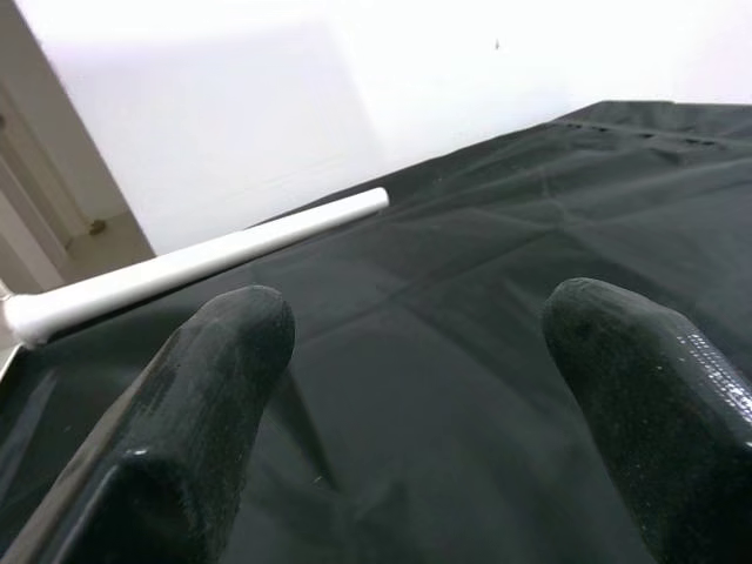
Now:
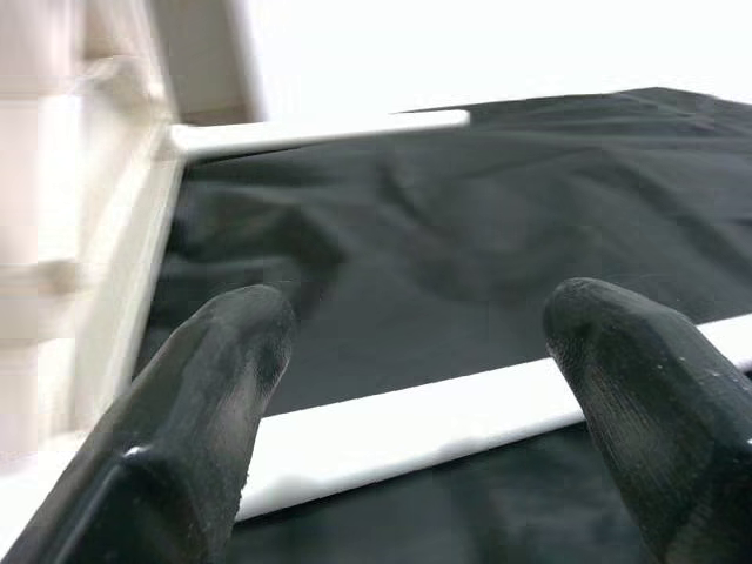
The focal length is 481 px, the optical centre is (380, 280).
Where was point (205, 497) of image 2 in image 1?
on the gripper
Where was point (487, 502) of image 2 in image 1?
out of view
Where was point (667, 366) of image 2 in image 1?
on the gripper
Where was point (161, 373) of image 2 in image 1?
on the gripper
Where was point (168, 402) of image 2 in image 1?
on the gripper
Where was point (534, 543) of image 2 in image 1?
out of view
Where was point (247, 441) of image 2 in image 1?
on the gripper
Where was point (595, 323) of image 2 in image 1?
on the gripper
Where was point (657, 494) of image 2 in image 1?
on the gripper
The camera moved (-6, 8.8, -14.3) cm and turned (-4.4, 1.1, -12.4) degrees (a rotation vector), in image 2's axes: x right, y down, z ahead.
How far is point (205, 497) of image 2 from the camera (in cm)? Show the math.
Same point in image 1: it moves with the camera, so can't triangulate
Depth by eye ≈ 6.2 cm
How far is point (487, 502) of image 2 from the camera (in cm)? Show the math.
Same point in image 1: out of view, so can't triangulate
Depth by eye ≈ 19.2 cm
